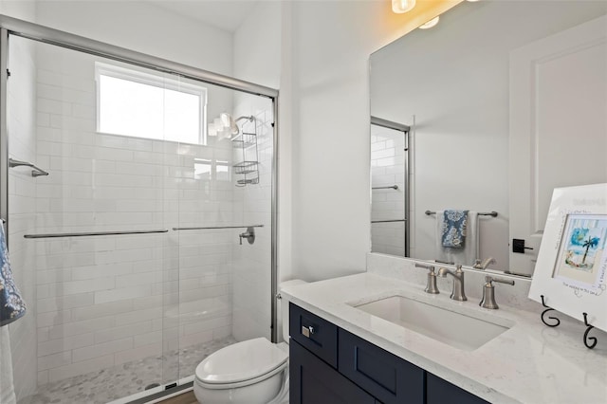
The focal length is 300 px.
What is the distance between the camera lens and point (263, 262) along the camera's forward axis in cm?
235

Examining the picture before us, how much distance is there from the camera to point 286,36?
2254mm

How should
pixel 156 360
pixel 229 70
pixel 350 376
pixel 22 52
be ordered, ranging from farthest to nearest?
pixel 229 70, pixel 156 360, pixel 22 52, pixel 350 376

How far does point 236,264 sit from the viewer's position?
2270mm

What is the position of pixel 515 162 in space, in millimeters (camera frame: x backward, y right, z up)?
(-1089, 762, 142)

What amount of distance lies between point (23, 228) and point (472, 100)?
7.58ft

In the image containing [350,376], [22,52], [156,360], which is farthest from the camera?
[156,360]

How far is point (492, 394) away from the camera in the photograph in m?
0.58

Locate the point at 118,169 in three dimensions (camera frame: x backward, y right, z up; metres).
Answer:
(-2.06, -1.26, 0.22)

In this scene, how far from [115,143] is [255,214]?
1.07 m

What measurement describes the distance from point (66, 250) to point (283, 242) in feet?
4.47

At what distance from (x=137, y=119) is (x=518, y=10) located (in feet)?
7.24

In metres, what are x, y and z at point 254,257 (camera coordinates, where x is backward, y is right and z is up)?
(-2.31, -0.37, -0.42)

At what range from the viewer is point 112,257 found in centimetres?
201

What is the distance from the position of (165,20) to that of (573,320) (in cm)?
331

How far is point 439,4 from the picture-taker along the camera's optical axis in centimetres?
131

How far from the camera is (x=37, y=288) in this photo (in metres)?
1.72

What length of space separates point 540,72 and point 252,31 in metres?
2.31

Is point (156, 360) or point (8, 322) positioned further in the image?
point (156, 360)

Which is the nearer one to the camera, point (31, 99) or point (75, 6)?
point (31, 99)

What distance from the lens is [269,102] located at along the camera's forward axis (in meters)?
2.37

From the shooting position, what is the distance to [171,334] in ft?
6.80

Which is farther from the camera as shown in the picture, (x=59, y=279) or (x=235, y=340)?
(x=235, y=340)
